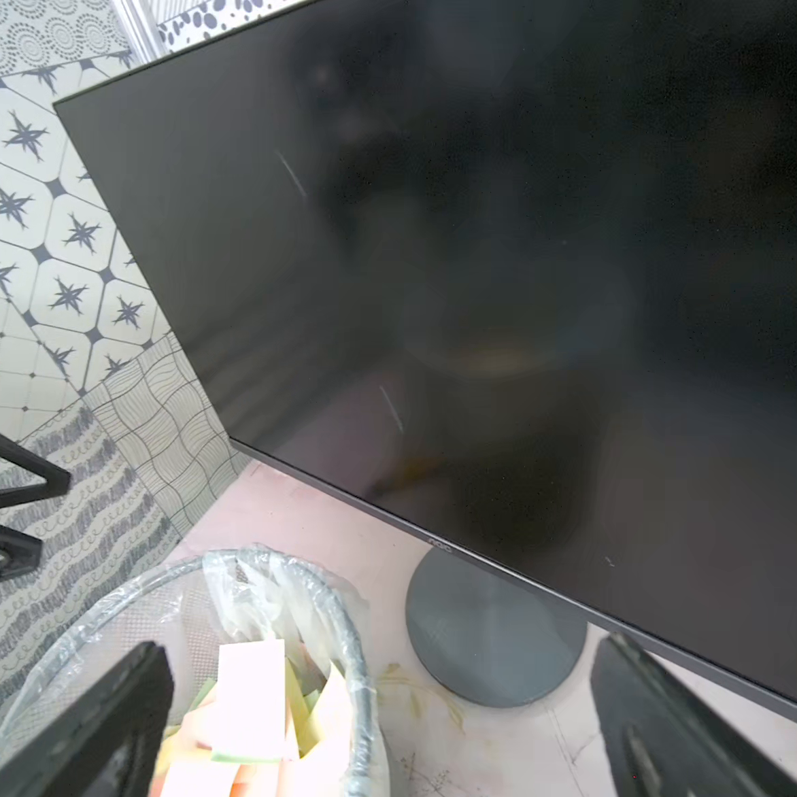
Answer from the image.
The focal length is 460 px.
| the black monitor at pixel (593, 279) lateral offset from jaws (mm; use signs: + is right) | +89 |
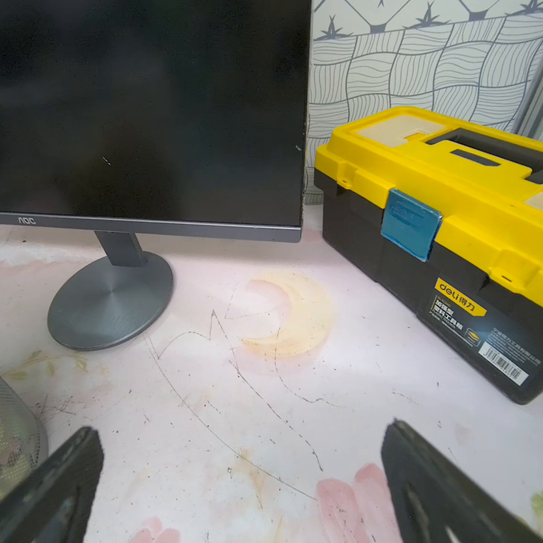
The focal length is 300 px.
| the toolbox at pixel (518, 236) lateral offset from jaws (mm; use signs: + is right) | +231 |
